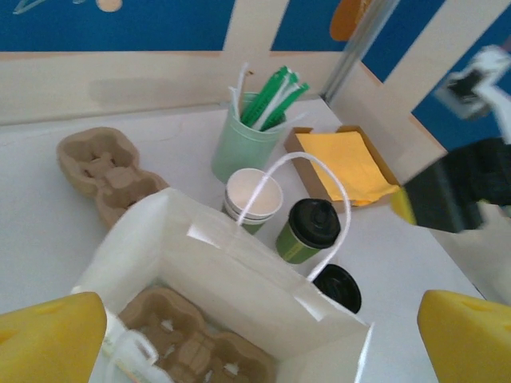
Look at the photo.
Q: Where should a highlight box go to cover the bag at (172,241), left or right?
A: Left.
Q: For the slowest grab of the bag at (172,241), should the gripper parked at the right or left edge of the picture be used?
A: Right.
